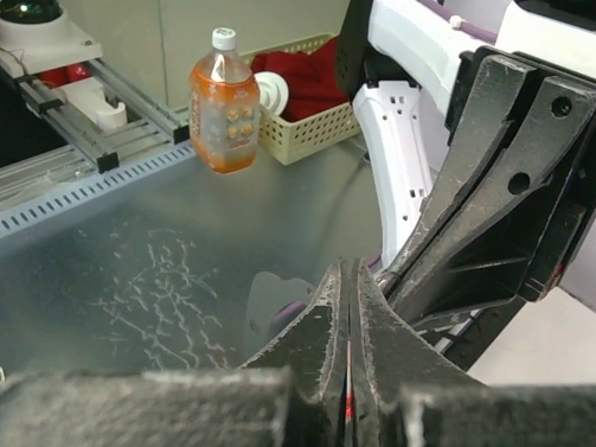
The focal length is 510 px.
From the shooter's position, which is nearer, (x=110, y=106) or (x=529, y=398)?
(x=529, y=398)

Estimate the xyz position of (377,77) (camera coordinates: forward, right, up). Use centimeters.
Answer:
(52.5, 8.4, 15.2)

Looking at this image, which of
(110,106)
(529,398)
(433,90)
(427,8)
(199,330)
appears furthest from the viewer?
(110,106)

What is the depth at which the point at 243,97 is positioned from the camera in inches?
27.06

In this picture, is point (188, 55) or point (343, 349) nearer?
point (343, 349)

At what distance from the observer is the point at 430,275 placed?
195mm

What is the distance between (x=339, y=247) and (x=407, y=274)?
0.500 metres

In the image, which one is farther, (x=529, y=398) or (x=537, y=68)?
(x=537, y=68)

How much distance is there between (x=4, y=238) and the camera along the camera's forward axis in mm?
653

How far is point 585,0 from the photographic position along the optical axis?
0.575 feet

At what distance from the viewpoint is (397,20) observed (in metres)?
0.448

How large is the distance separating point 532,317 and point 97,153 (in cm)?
63.5

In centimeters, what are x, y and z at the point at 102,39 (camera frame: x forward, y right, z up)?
(202.8, -74.3, 70.6)

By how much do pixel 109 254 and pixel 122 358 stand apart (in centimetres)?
14.8

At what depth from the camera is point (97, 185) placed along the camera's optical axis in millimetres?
727

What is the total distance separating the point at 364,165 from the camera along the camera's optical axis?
0.828m

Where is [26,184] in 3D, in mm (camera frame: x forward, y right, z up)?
(719, -358, 53)

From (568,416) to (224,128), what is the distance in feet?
2.307

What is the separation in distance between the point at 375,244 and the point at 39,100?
1.816 feet

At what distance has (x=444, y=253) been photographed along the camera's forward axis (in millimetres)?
195

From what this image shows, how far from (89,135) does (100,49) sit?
23.1 centimetres

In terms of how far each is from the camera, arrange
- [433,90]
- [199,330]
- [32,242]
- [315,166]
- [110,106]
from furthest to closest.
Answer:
1. [110,106]
2. [315,166]
3. [32,242]
4. [199,330]
5. [433,90]

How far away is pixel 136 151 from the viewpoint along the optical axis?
78.8 centimetres
